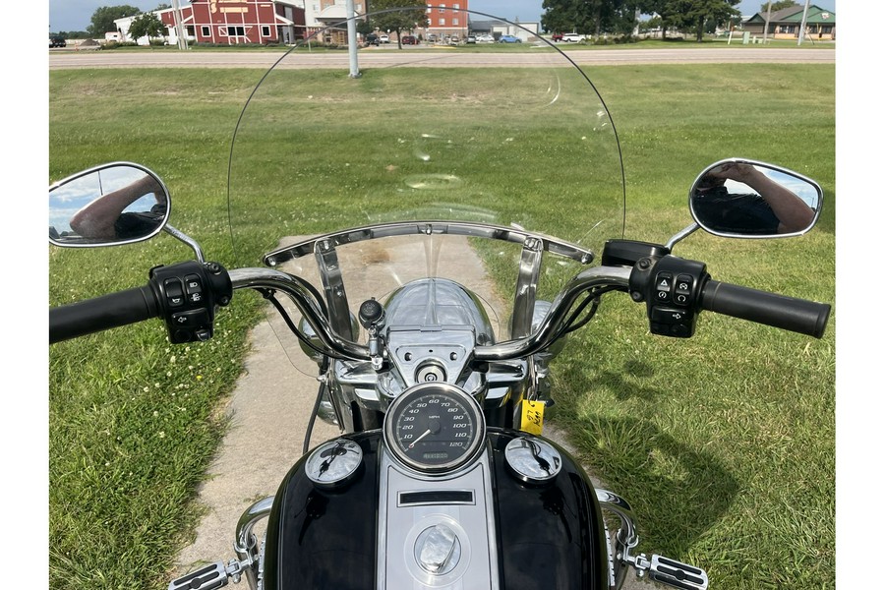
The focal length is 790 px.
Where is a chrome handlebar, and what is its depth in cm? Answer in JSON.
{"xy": [481, 352], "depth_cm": 99.7}
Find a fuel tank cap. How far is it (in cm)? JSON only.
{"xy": [333, 463], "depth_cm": 86.9}
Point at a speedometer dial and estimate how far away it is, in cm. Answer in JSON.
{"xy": [435, 428], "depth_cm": 87.7}
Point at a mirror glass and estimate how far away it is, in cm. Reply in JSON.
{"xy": [754, 201], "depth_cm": 106.5}
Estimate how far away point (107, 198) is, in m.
1.041
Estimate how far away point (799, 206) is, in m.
1.065
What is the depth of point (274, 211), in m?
1.221
